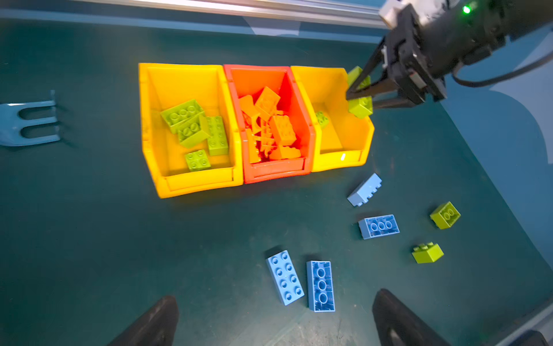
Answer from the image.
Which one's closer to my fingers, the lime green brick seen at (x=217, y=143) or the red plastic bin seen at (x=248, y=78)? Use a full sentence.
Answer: For the lime green brick seen at (x=217, y=143) versus the red plastic bin seen at (x=248, y=78), the item nearer the tool tip is the lime green brick.
